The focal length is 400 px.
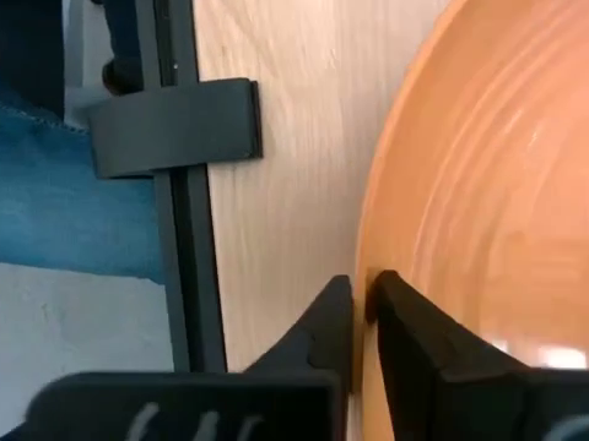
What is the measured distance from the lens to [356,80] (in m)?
0.116

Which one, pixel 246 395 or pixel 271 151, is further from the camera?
pixel 271 151

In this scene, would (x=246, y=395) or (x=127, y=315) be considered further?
(x=127, y=315)

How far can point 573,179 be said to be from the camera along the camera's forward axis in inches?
4.12

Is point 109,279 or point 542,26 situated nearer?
point 542,26

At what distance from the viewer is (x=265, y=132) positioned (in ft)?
0.403

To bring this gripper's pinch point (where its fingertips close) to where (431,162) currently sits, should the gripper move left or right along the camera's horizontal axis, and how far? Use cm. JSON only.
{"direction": "right", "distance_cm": 2.0}

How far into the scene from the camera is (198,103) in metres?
0.119

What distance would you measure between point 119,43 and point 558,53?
2.418 feet

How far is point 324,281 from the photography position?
0.404 ft

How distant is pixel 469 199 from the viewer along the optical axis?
0.109 metres

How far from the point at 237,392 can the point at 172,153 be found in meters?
0.099

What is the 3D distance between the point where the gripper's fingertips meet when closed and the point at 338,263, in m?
0.015

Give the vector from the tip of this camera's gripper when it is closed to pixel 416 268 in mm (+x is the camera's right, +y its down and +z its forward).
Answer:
(17, -5, 2)

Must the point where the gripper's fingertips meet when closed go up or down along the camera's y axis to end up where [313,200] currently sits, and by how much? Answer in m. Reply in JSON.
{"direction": "up", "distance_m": 0.025}

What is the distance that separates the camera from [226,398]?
0.035 m

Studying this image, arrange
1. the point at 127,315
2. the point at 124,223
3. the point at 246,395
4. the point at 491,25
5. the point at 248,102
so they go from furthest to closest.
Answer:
the point at 127,315 → the point at 124,223 → the point at 248,102 → the point at 491,25 → the point at 246,395

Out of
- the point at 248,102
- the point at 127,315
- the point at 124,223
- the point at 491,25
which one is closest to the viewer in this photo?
the point at 491,25

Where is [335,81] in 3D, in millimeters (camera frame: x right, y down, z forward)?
(12, -41, 117)

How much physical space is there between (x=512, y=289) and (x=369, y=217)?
2.07 inches

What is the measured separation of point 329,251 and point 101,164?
0.078 metres

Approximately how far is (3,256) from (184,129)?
0.332m

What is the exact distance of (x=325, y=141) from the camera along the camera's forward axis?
4.70 inches

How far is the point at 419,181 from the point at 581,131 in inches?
1.86

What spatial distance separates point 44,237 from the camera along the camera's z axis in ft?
1.112

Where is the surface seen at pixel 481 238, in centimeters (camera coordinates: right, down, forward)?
(5.4, 0.5, 11.1)

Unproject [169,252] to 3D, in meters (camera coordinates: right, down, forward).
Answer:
(-0.041, 0.011, 0.134)
